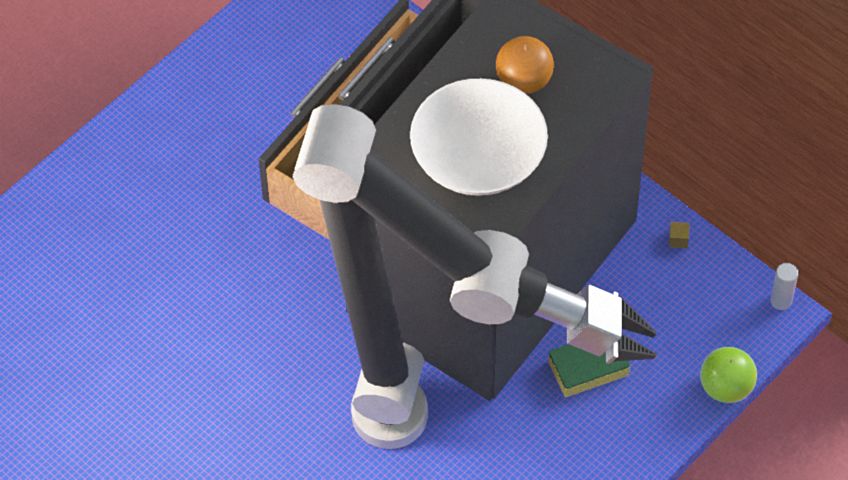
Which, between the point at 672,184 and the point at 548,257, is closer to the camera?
the point at 548,257

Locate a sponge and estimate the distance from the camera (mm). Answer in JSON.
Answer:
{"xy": [583, 369], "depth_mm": 4113}

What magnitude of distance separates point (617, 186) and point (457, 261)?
57.1 centimetres

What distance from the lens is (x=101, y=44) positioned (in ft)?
17.573

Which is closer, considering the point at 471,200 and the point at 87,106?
the point at 471,200

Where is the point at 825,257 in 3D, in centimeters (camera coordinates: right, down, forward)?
(70.7, 3.1, 484.5)

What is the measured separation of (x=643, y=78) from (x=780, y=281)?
1.369 feet

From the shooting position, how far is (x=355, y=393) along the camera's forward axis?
399.3 cm

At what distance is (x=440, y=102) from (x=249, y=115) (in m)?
0.610

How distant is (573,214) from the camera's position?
156.50 inches

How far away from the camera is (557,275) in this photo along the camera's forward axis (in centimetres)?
406.9

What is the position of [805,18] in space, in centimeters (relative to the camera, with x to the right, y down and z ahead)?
(60.8, -35.3, 438.5)

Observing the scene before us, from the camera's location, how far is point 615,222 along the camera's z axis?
419.0cm

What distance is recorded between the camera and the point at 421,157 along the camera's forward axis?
382.1 centimetres

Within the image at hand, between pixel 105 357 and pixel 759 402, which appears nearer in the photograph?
pixel 105 357

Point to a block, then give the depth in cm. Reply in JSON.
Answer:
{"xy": [679, 235], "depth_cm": 423.8}

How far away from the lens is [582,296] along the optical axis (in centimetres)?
370.9

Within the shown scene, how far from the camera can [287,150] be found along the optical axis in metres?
4.076

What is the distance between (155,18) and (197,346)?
1363mm
